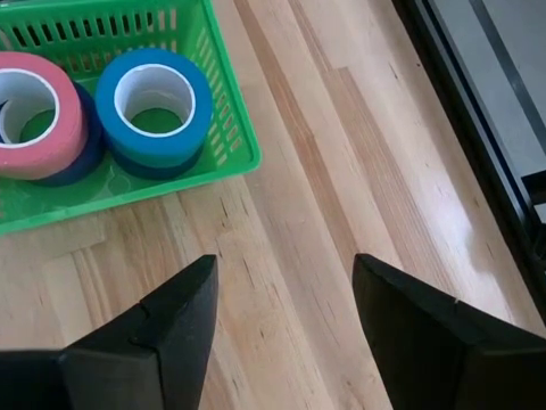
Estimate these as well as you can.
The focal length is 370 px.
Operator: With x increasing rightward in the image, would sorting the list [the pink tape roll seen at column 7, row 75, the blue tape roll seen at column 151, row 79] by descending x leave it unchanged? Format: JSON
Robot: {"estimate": "no"}
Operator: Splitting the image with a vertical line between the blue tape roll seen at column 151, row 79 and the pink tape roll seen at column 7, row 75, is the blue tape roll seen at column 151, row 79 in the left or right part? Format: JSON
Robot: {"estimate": "right"}
